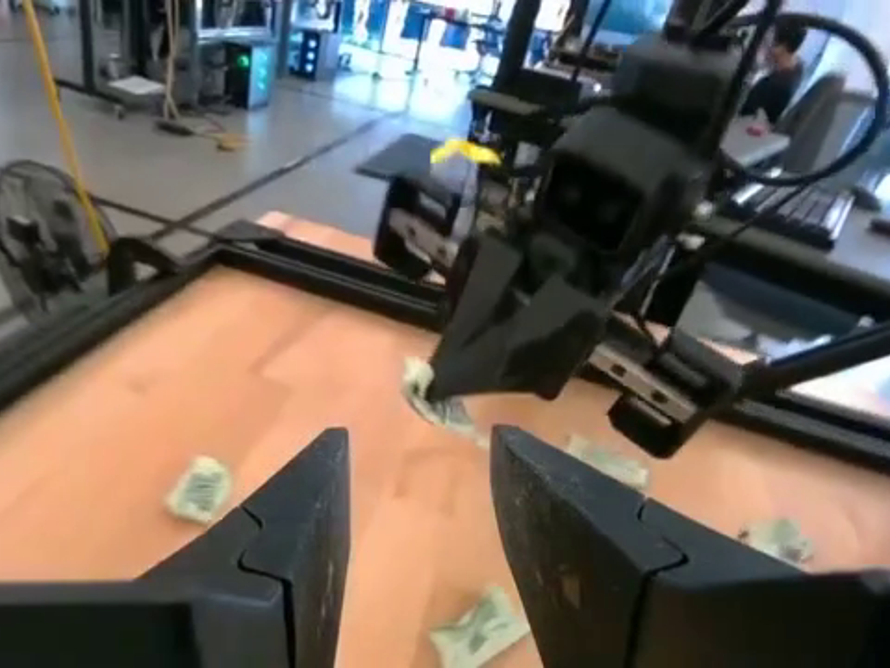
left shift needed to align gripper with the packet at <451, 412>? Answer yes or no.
No.
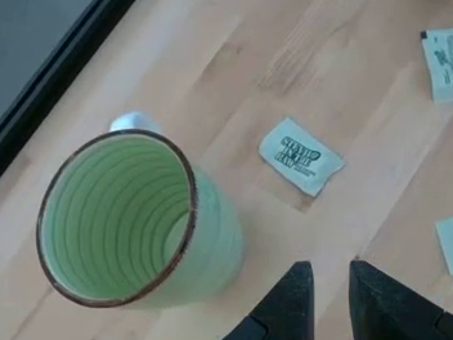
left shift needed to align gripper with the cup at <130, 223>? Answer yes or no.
Yes.
